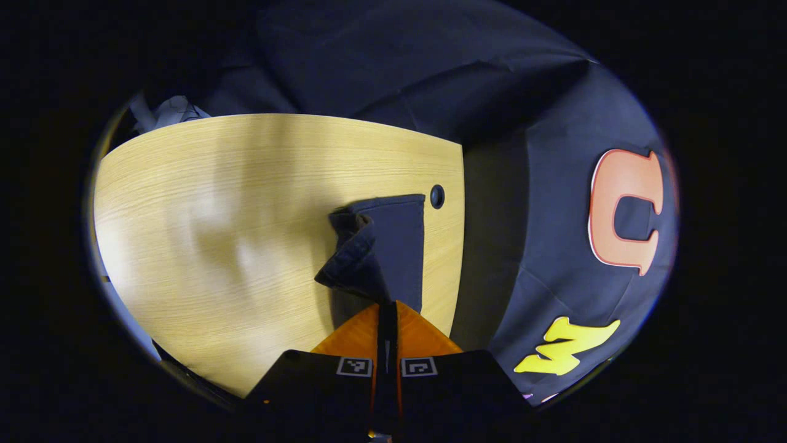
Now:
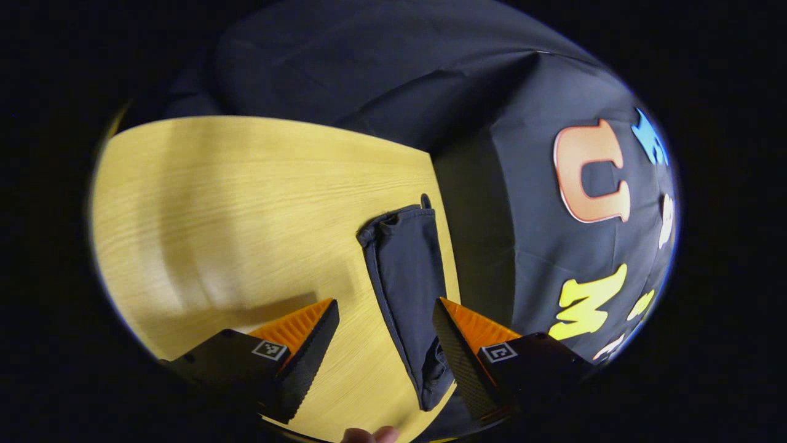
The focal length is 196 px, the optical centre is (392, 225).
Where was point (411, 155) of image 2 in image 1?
[437, 146]
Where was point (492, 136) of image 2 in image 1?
[527, 141]
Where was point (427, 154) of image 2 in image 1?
[458, 145]
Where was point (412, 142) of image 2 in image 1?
[446, 131]
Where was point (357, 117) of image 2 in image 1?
[399, 99]
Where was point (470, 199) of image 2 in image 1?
[491, 201]
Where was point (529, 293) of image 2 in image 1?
[519, 315]
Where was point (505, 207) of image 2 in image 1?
[521, 218]
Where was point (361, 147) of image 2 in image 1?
[373, 135]
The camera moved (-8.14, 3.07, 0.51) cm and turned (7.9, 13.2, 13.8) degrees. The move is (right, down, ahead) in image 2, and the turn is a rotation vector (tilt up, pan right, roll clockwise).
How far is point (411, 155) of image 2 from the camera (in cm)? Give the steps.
Same point in image 1: (437, 146)
Lens distortion: too large to triangulate
Depth ≈ 43.7 cm
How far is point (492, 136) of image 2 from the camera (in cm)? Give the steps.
Same point in image 1: (527, 141)
Lens distortion: too large to triangulate
Depth ≈ 37.1 cm
